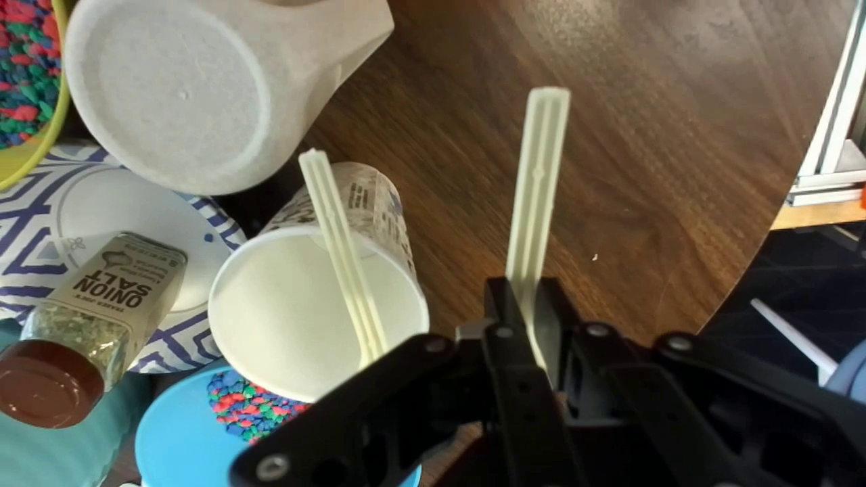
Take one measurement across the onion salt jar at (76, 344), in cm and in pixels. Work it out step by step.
True size ≈ 10.9 cm
Edge pixels: (20, 421), (153, 240)
Apparent size = √((153 - 20)² + (421 - 240)²) = 225 px
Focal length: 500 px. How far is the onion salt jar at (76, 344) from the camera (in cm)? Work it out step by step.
Distance = focal length · true size / apparent size = 500 · 10.9 / 225 = 24.2 cm
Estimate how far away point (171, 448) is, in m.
0.33
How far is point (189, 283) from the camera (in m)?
0.31
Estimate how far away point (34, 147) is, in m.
0.21
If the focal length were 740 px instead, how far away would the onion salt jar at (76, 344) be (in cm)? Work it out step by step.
Distance = focal length · true size / apparent size = 740 · 10.9 / 225 = 35.8 cm
